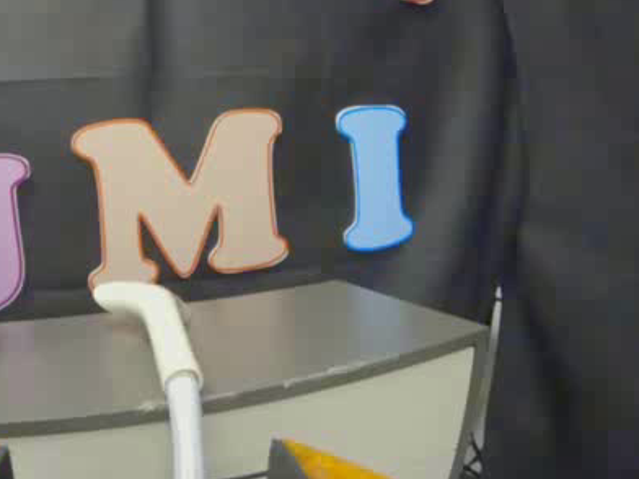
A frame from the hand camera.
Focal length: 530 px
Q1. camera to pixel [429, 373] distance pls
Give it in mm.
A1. 533 mm.

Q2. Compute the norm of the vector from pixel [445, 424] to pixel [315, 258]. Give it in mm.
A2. 491 mm.

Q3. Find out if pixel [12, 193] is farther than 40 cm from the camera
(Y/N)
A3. Y.

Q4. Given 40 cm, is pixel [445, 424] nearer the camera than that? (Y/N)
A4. N.

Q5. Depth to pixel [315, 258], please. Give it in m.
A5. 0.98 m.

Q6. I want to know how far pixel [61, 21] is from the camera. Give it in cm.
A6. 71 cm.

